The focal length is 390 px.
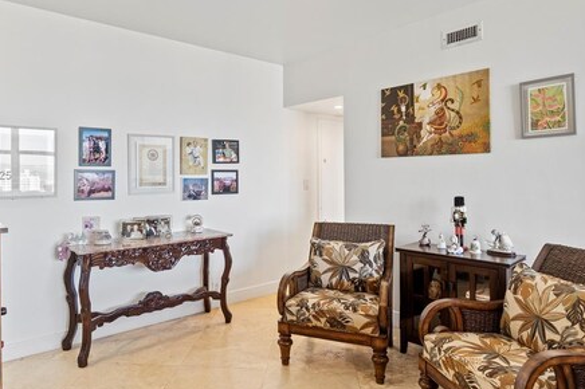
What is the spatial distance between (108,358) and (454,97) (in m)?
3.27

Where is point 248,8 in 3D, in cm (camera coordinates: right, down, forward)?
(-34, -143, 291)

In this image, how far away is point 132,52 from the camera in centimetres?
330

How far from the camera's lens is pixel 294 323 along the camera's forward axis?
108 inches

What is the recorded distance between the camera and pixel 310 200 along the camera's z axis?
193 inches

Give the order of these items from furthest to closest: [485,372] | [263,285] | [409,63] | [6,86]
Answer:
1. [263,285]
2. [409,63]
3. [6,86]
4. [485,372]

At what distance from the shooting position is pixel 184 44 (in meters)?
3.63

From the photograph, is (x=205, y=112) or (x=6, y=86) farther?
(x=205, y=112)

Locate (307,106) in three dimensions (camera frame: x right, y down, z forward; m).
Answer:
(0.17, -1.01, 4.44)

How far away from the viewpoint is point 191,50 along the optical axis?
368cm

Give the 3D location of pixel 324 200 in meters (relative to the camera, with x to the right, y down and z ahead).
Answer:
(0.39, 0.07, 5.07)

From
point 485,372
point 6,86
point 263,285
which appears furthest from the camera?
point 263,285

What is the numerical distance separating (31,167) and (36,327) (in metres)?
1.22

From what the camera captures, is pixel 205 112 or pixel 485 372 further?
pixel 205 112

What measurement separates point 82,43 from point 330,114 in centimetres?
299

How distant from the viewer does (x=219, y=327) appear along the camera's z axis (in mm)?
3451

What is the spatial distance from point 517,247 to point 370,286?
3.40 feet

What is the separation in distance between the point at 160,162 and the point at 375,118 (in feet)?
6.63

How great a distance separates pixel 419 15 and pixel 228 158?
2183 mm

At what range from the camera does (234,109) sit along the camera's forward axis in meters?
4.05

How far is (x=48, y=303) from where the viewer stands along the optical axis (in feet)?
9.61

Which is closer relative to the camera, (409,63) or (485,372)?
(485,372)

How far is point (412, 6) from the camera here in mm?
2965
